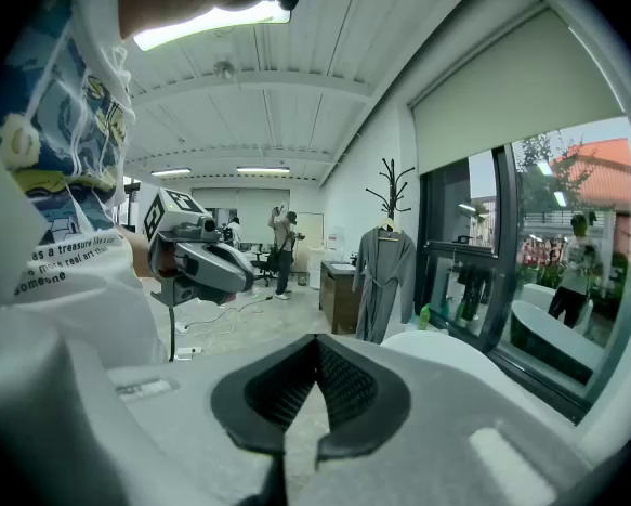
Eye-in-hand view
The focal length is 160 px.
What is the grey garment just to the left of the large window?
Robe
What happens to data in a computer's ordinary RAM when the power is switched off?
The data is lost because ordinary RAM needs power to hold it.
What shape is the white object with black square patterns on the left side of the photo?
It is shaped like a cube.
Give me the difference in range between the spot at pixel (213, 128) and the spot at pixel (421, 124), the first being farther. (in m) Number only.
1.00
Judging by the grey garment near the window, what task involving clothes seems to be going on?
Hanging
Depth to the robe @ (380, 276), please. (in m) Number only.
1.13
